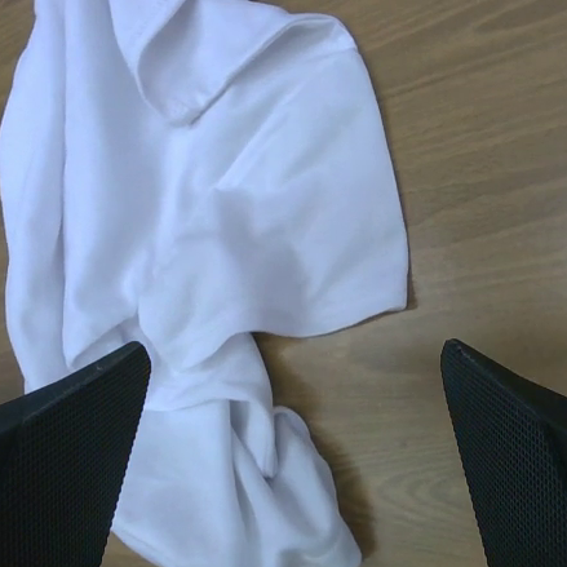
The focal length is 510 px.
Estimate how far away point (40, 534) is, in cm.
9.1
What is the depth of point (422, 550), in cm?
23.6
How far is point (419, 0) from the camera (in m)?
0.248
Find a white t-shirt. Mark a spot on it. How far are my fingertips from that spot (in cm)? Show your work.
Where the fingertips would meet: at (291, 354), depth ≈ 14.9 cm
White t-shirt: at (198, 180), depth ≈ 30.2 cm
Ahead = object depth - fingertip depth = 30.2 - 14.9 = 15.3 cm
Right of the fingertips ≈ -6.2 cm
Down from the fingertips ≈ -8.3 cm
Distance = sqrt(ahead^2 + right^2 + down^2) = sqrt(15.3^2 + (-6.2)^2 + (-8.3)^2) = 18.5 cm
